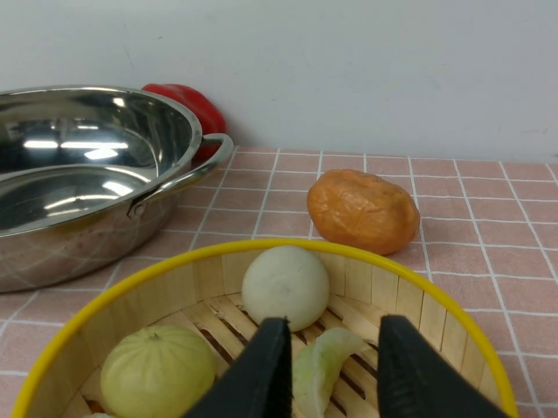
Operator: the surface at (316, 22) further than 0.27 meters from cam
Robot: yes
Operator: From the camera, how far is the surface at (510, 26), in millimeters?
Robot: approximately 503 millimeters
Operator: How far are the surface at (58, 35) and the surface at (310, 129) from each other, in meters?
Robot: approximately 0.288 meters
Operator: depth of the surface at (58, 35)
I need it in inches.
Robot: approximately 23.4 inches
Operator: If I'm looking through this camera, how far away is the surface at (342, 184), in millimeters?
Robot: approximately 417 millimeters
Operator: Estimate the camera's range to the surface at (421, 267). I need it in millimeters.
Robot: approximately 416 millimeters
